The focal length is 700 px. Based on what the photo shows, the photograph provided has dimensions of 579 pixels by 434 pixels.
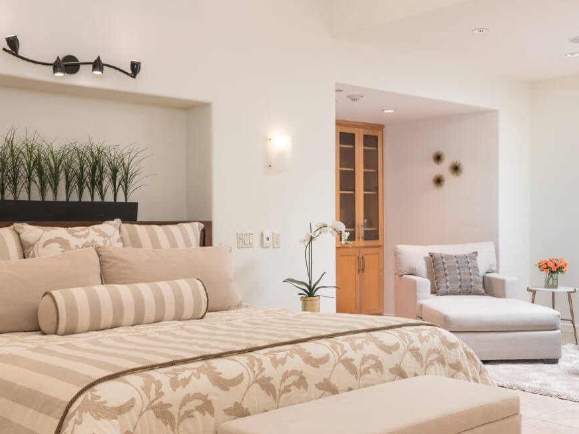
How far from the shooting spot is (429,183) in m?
7.21

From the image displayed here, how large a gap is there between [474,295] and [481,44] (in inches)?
81.6

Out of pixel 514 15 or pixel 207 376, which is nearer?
pixel 207 376

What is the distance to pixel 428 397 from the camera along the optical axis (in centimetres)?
240

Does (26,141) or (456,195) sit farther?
(456,195)

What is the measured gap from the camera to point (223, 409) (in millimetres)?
2152

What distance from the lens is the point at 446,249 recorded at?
20.3 feet

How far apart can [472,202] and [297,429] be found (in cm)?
516

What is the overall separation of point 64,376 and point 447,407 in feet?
4.00

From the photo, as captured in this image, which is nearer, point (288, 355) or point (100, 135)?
point (288, 355)

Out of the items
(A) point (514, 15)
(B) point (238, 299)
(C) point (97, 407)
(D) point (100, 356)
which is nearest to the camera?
(C) point (97, 407)

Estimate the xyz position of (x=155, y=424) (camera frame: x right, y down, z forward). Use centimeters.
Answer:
(-38, 59, 198)

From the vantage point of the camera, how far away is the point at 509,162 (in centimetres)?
675

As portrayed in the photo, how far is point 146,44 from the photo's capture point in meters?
4.24

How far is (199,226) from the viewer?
4225 mm

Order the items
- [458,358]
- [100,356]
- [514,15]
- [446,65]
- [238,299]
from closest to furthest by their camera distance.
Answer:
[100,356]
[458,358]
[238,299]
[514,15]
[446,65]

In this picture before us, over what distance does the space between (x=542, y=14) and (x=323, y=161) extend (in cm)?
180

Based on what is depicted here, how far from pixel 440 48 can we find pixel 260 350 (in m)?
3.85

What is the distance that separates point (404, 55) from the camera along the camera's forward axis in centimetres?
585

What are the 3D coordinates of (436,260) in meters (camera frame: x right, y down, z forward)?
(1.26, 0.37, 5.97)

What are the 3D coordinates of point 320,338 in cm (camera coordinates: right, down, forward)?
(12, 46, 263)

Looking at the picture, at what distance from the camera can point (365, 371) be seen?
2.64m

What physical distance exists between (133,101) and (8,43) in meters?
0.97
